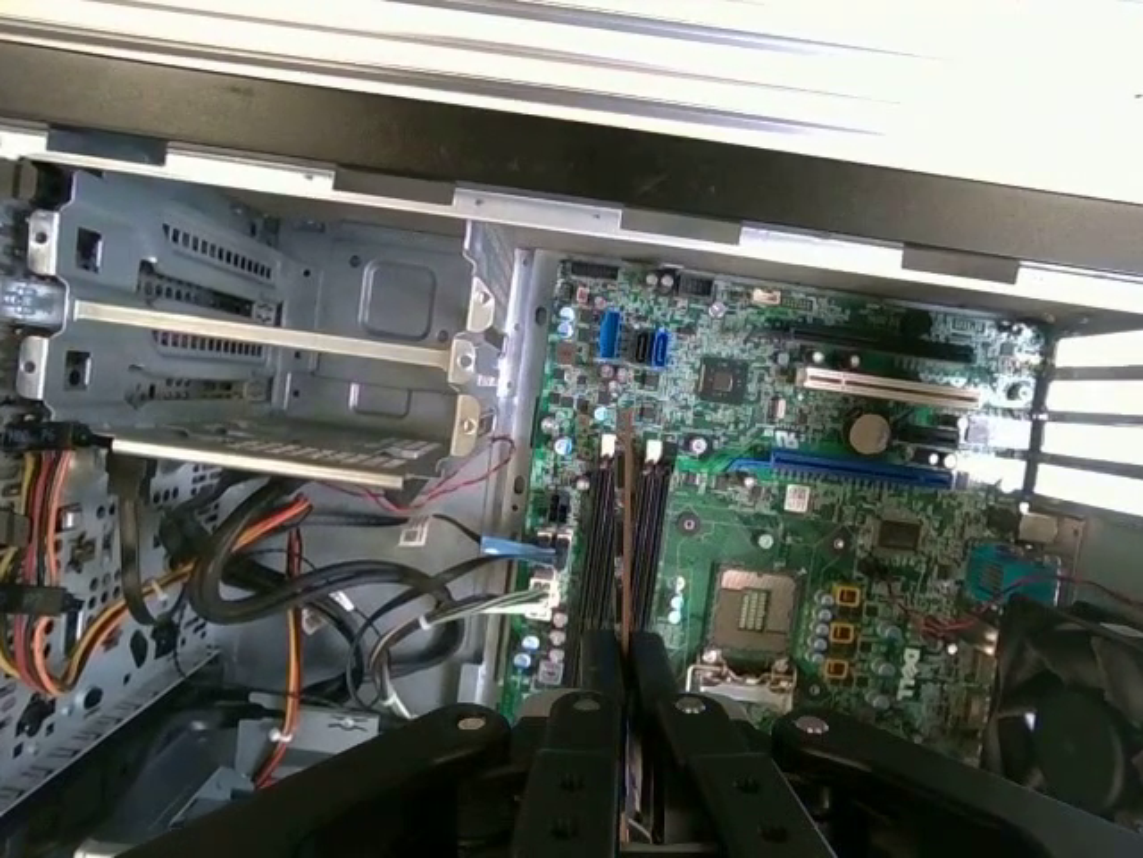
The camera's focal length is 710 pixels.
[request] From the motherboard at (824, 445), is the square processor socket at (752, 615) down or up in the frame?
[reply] down
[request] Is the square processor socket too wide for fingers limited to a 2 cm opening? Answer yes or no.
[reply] yes
